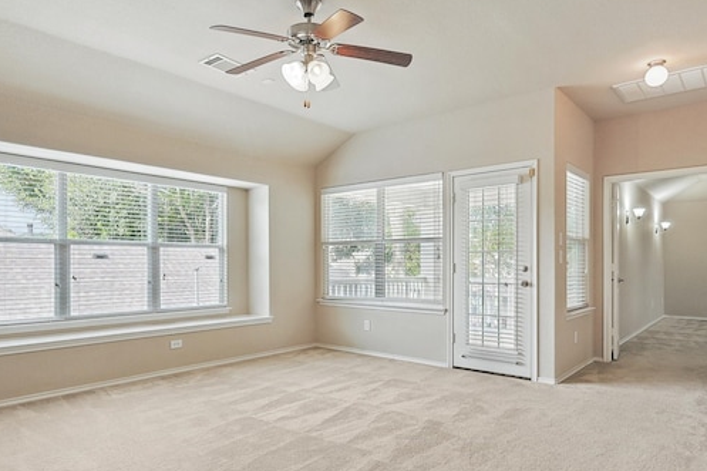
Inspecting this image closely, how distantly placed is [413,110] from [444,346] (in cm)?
263

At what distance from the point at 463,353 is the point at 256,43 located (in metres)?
3.68

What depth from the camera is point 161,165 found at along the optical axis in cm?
494

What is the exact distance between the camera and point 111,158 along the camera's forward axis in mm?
4531

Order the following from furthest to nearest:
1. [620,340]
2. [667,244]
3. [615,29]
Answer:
[667,244] → [620,340] → [615,29]

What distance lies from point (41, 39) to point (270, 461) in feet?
11.0

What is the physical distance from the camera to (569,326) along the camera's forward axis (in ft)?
16.4

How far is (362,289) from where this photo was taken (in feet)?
20.2

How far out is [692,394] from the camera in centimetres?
421

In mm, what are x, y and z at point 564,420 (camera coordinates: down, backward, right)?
(1363, -3508, 1544)

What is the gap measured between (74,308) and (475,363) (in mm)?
4134

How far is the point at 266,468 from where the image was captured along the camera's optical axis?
2.63 metres

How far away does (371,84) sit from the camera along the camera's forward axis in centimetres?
455

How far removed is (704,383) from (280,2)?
197 inches

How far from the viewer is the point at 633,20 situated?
3.41 meters

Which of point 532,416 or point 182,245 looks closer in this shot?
point 532,416

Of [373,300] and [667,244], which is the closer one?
[373,300]

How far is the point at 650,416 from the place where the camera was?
3623mm

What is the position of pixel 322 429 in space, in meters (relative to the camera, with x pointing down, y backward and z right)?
(1.36, -3.28, -0.22)

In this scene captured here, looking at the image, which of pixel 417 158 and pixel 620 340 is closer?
pixel 417 158

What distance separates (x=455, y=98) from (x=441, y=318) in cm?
234

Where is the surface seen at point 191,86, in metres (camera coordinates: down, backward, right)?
(-1.37, -4.41, -1.49)

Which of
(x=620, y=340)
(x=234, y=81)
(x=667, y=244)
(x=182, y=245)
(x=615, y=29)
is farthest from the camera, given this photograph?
(x=667, y=244)
